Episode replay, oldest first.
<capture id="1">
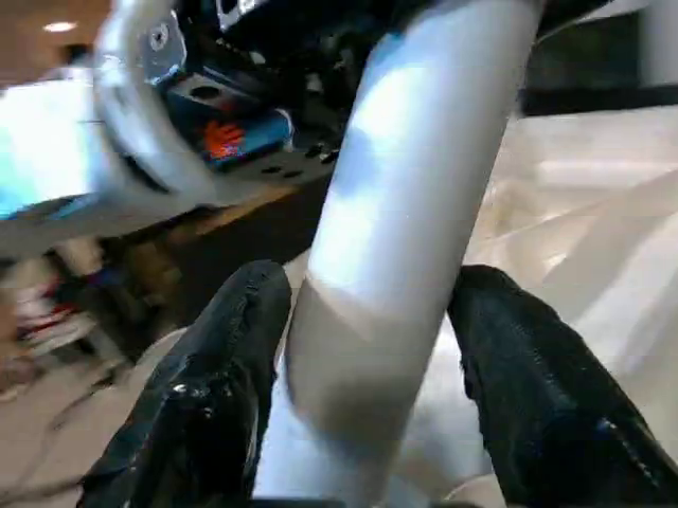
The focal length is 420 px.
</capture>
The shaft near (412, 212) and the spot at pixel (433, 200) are 0.5 cm apart.
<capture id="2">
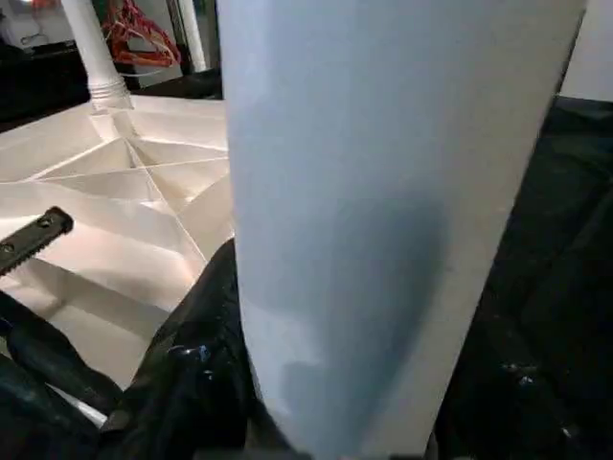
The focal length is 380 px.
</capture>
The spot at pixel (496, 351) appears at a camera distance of 6.5 cm.
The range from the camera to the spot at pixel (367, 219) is 4.8 cm.
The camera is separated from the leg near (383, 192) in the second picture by 4.6 cm.
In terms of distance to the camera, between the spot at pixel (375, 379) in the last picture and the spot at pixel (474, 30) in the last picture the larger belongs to the spot at pixel (375, 379) in the last picture.
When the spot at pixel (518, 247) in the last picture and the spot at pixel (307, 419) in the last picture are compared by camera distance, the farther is the spot at pixel (518, 247) in the last picture.
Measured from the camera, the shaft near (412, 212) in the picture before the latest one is 9.0 cm away.
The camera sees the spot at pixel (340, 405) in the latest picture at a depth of 6.4 cm.
